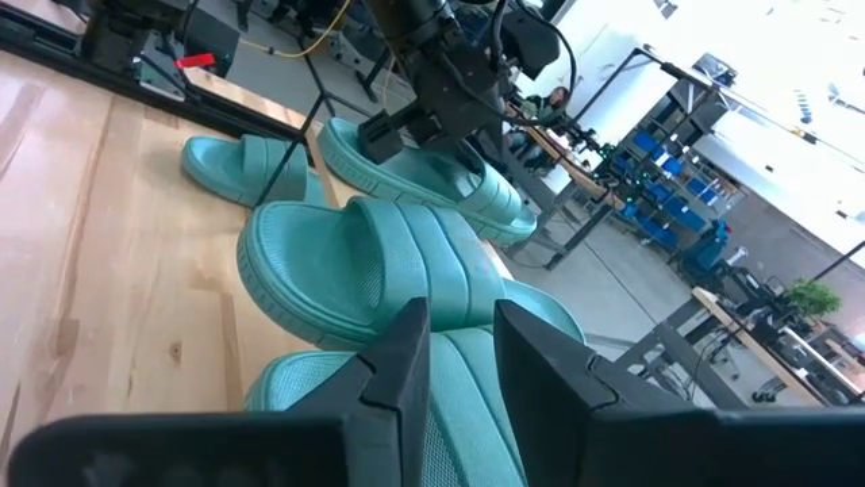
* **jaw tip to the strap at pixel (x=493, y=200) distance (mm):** 330
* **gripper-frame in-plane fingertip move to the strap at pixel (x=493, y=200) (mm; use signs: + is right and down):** 51, 60
